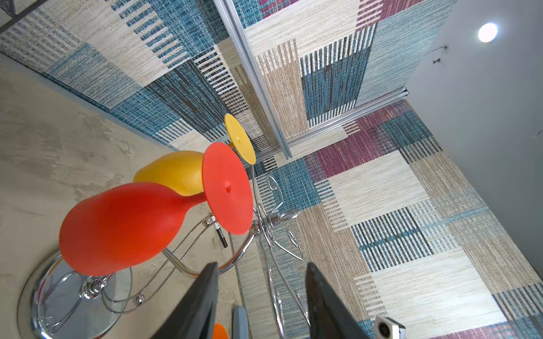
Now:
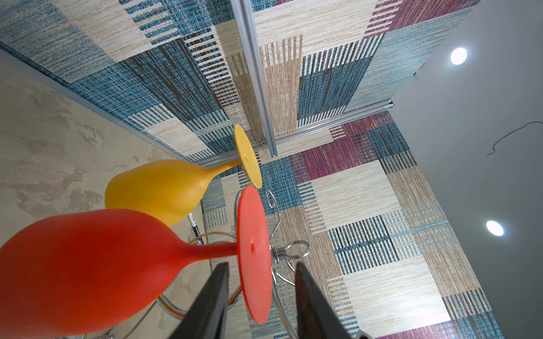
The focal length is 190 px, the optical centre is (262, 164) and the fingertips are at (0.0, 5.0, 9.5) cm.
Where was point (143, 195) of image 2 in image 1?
[159, 176]
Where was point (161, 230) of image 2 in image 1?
[165, 187]
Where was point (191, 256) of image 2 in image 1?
[187, 203]
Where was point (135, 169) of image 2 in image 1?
[154, 161]
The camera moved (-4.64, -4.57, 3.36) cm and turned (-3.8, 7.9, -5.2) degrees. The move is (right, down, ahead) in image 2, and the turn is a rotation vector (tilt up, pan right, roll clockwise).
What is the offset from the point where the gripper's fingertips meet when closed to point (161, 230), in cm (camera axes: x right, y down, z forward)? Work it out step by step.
Match in image 1: (165, 187)
Lens distortion: small
Corrected for the turn = (165, 187) rotated by (3.8, -7.9, 5.2) degrees = (129, 165)
Shift in y = 165 - 230 = -65 px
Pixels from centre = 165 - 164 = 1 px
Depth = (focal length * move down - pixels from centre * move ahead) / shift = (190 * (-4.57) - 1 * 3.36) / (-65) = (-868.3 - 3.36) / (-65) = -871.66 / (-65) = 13.4 cm
Right of the camera ~ -7.1 cm
Down from the camera ~ 4.3 cm
From the fingertips = (right, down, depth) - fingertips = (-7.1, 4.3, 13.4) - (0.0, 5.0, 9.5) = (-7.1, -0.7, 3.9) cm
If I closed now, would that point be between the fingertips? no
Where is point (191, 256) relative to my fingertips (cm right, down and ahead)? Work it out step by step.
Match in image 1: (187, 203)
Lens distortion: small
Corrected for the turn = (187, 203) rotated by (3.8, -7.9, 5.2) degrees = (153, 184)
Shift in y = 184 - 256 = -72 px
Pixels from centre = 184 - 164 = 20 px
Depth = (focal length * move down - pixels from centre * move ahead) / shift = (190 * (-4.57) - 20 * 3.36) / (-72) = (-868.3 - 67.2) / (-72) = -935.5 / (-72) = 13.0 cm
Right of the camera ~ -4.9 cm
Down from the camera ~ 5.9 cm
From the fingertips = (right, down, depth) - fingertips = (-4.9, 5.9, 13.0) - (0.0, 5.0, 9.5) = (-4.9, 0.9, 3.5) cm
If I closed now, would that point be between the fingertips? no
